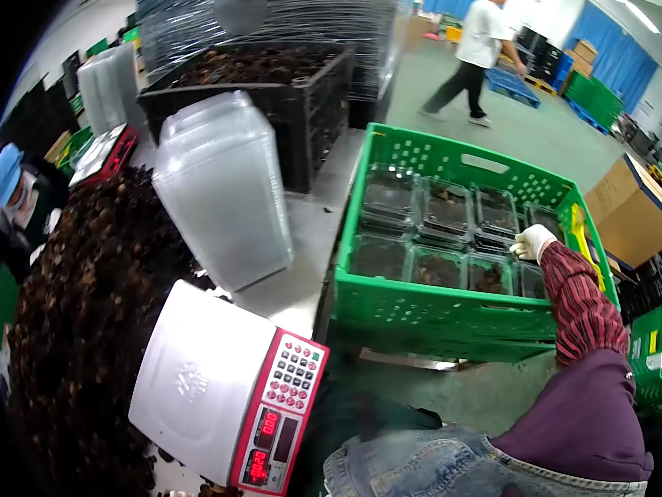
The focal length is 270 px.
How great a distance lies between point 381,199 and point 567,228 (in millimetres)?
554

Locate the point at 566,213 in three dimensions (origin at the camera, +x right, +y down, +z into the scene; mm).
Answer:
(671, -114, 551)

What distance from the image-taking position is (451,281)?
1.786 ft

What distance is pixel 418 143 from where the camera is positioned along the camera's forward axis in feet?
1.931

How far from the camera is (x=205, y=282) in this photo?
22.19 inches

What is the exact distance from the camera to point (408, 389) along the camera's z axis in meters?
1.118

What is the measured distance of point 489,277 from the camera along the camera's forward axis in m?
0.554

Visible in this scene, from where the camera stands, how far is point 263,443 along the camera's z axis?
1.115ft

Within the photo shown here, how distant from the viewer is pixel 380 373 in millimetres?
1182

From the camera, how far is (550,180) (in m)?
0.543

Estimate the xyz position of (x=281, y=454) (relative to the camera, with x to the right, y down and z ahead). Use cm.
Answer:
(-10.3, 33.3, 34.6)

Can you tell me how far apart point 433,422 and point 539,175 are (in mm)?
681

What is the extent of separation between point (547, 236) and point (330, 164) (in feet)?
1.962

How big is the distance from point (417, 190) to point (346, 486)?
22.97 inches

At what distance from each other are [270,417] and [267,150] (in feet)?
1.313

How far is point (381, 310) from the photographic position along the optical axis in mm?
433

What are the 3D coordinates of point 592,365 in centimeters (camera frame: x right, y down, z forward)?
(28.8, 13.6, 17.2)

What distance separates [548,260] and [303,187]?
566 millimetres
